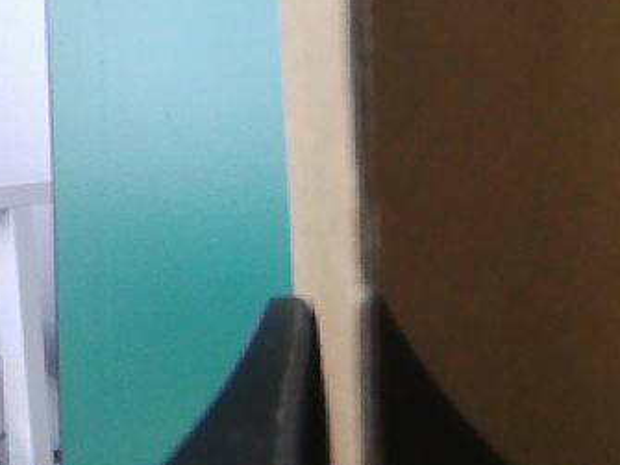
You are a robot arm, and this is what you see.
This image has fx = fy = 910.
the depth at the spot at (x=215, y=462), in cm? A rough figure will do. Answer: ~8cm
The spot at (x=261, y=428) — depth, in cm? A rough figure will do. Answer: ~9cm
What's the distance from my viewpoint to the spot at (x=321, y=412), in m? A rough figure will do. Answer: ~0.10m
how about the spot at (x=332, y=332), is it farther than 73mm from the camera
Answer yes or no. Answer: yes
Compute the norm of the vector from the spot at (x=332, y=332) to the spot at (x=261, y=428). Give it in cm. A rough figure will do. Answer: ~2cm
